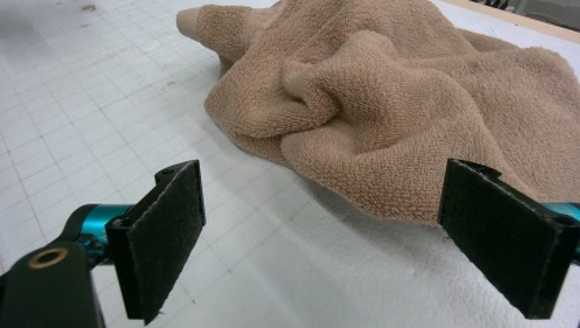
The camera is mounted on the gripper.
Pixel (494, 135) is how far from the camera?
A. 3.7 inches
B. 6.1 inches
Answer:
B.
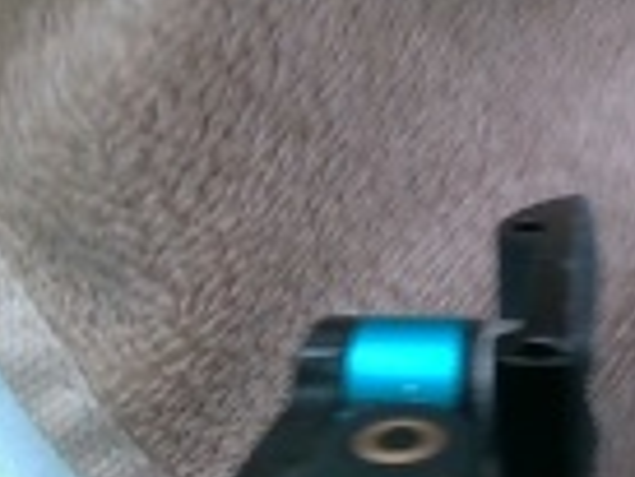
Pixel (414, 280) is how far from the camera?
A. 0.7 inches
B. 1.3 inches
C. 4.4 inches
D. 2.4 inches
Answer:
C.
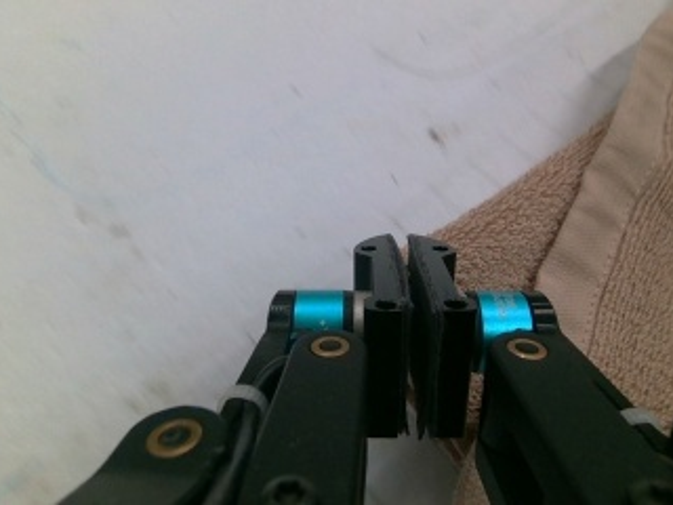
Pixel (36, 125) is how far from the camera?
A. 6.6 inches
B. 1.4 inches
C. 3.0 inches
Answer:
A.
